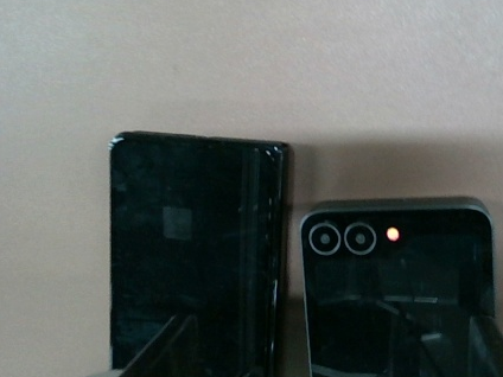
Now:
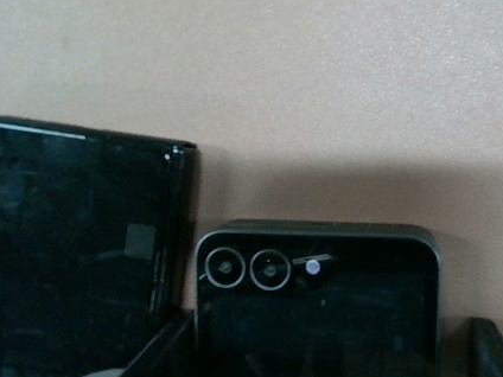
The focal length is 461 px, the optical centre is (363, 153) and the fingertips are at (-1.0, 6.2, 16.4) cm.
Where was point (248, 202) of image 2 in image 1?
[334, 184]
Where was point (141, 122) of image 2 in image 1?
[242, 128]
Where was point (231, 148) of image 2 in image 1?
[316, 144]
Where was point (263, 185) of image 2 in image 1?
[344, 170]
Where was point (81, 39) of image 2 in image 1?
[188, 65]
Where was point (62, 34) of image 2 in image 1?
[172, 63]
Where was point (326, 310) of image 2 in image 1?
[405, 266]
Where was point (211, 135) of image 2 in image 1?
[299, 135]
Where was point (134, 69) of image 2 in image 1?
[232, 86]
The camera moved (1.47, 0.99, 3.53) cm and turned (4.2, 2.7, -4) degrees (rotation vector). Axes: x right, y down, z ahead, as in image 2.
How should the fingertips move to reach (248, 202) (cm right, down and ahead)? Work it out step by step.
Same point in image 1: (334, 184)
Lens distortion: small
With the camera's turn undone = (334, 184) rotated by (-4.2, -2.7, 4) degrees = (309, 215)
Shift in x = 309 - 248 = 61 px
Pixels from centre = 309 - 363 = -54 px
Depth = (focal length * move right - pixels from centre * move ahead) / shift = (461 * 1.47 - (-54) * 3.53) / 61 = (677.67 - (-190.62)) / 61 = 868.29 / 61 = 14.2 cm
Right of the camera = (x - centre x) * depth / focal length = (248 - 363) * 14.2 / 461 = -3.5 cm
Down from the camera = (y - centre y) * depth / focal length = (202 - 153) * 14.2 / 461 = 1.5 cm
From the fingertips = (right, down, depth) - fingertips = (-3.5, 1.5, 14.2) - (-1.0, 6.2, 16.4) = (-2.5, -4.7, -2.2) cm
Between the fingers? no
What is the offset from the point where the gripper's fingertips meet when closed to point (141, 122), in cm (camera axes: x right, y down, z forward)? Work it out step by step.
Same point in image 1: (242, 128)
Lens distortion: small
With the camera's turn undone = (242, 128) rotated by (-4.2, -2.7, 4) degrees = (220, 152)
Shift in x = 220 - 141 = 79 px
Pixels from centre = 220 - 363 = -143 px
Depth = (focal length * move right - pixels from centre * move ahead) / shift = (461 * 1.47 - (-143) * 3.53) / 79 = (677.67 - (-504.79)) / 79 = 1182.46 / 79 = 15.0 cm
Right of the camera = (x - centre x) * depth / focal length = (141 - 363) * 15.0 / 461 = -7.2 cm
Down from the camera = (y - centre y) * depth / focal length = (122 - 153) * 15.0 / 461 = -1.0 cm
From the fingertips = (right, down, depth) - fingertips = (-7.2, -1.0, 15.0) - (-1.0, 6.2, 16.4) = (-6.2, -7.2, -1.4) cm
Between the fingers? no
